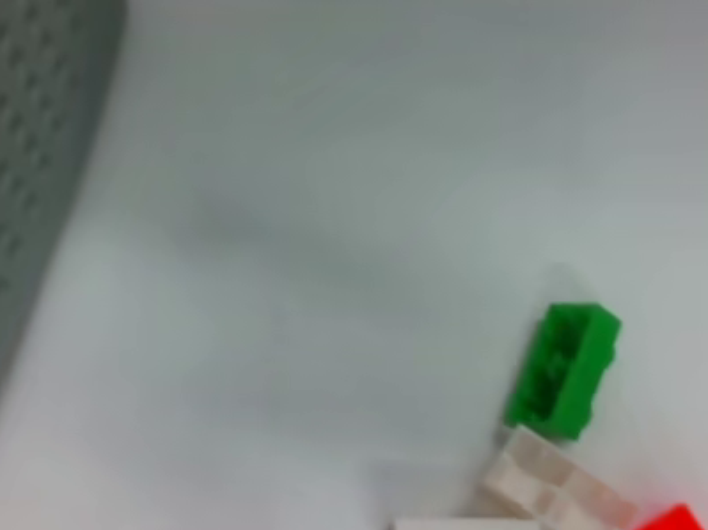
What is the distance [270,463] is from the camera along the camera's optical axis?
0.840ft

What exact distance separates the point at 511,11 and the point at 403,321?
90 millimetres

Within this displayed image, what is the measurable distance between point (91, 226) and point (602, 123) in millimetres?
133

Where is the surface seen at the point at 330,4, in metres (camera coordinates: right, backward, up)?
(-0.006, -0.292, 0.071)

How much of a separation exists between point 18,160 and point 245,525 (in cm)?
9.9

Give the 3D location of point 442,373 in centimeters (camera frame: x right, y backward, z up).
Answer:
(2.1, -26.3, -2.6)

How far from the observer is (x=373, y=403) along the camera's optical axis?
10.26 inches

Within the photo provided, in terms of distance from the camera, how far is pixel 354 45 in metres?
0.29

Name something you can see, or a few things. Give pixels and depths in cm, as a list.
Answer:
- green brick (565, 371): 25.4 cm

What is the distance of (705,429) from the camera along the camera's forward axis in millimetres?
259

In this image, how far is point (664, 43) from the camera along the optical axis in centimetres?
28.8

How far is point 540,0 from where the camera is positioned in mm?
292

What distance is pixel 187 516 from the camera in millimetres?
252

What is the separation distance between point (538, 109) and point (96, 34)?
11.3cm

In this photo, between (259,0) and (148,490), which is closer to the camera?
(148,490)

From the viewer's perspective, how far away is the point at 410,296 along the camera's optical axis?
26.8 cm
